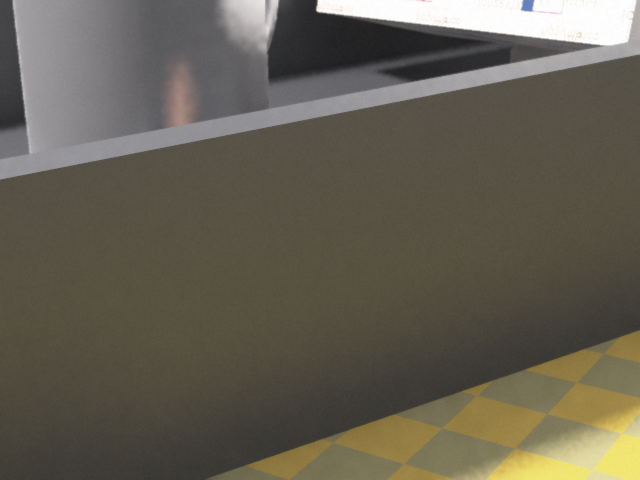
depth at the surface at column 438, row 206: 29 cm
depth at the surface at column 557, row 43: 48 cm
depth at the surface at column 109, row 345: 25 cm
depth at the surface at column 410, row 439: 29 cm
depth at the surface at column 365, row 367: 29 cm
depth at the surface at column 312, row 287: 27 cm
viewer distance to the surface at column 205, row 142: 25 cm
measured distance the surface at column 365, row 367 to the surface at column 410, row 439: 2 cm
